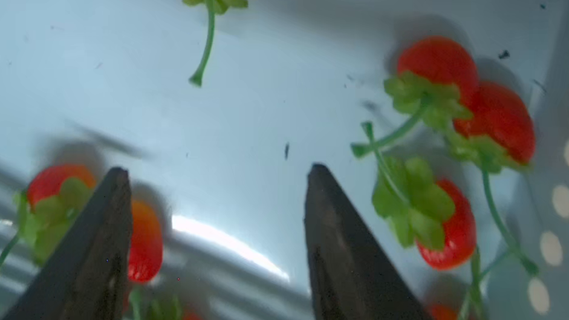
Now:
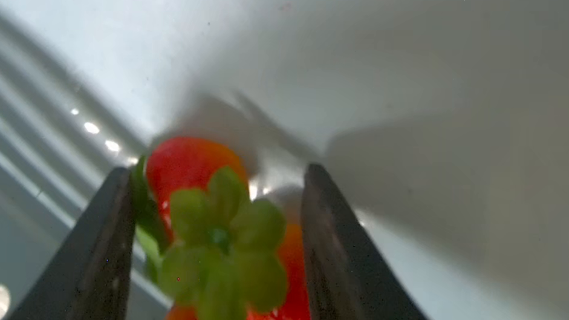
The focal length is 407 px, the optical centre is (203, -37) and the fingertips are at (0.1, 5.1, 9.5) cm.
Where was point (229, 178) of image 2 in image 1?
[74, 183]
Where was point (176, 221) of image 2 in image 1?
[40, 215]
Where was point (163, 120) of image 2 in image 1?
[38, 162]
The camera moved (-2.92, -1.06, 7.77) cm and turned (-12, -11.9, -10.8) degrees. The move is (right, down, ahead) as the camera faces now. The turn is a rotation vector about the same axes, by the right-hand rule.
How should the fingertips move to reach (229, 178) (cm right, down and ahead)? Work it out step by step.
Same point in image 1: (74, 183)
Lens distortion: small
With the camera's turn undone = (74, 183) rotated by (12, 11.9, 10.8) degrees = (142, 59)
Shift in y = 59 - 178 = -119 px
Pixels from centre = 59 - (-37) = 96 px
Depth = (focal length × move down - pixels from centre × move ahead) / shift = (407 × (-1.06) - 96 × 7.77) / (-119) = (-431.42 - 745.92) / (-119) = -1177.34 / (-119) = 9.9 cm
Right of the camera ≈ 0.6 cm
Down from the camera ≈ 4.9 cm
From the fingertips = (right, down, depth) - fingertips = (0.6, 4.9, 9.9) - (0.1, 5.1, 9.5) = (0.5, -0.2, 0.4) cm
Between the fingers? yes
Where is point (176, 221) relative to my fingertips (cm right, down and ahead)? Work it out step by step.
Same point in image 1: (40, 215)
Lens distortion: small
With the camera's turn undone = (40, 215) rotated by (12, 11.9, 10.8) degrees = (112, 77)
Shift in y = 77 - 221 = -144 px
Pixels from centre = 77 - (-37) = 114 px
Depth = (focal length × move down - pixels from centre × move ahead) / shift = (407 × (-1.06) - 114 × 7.77) / (-144) = (-431.42 - 885.78) / (-144) = -1317.2 / (-144) = 9.1 cm
Right of the camera ≈ -0.6 cm
Down from the camera ≈ 5.4 cm
From the fingertips = (right, down, depth) - fingertips = (-0.6, 5.4, 9.1) - (0.1, 5.1, 9.5) = (-0.7, 0.3, -0.4) cm
Between the fingers? yes
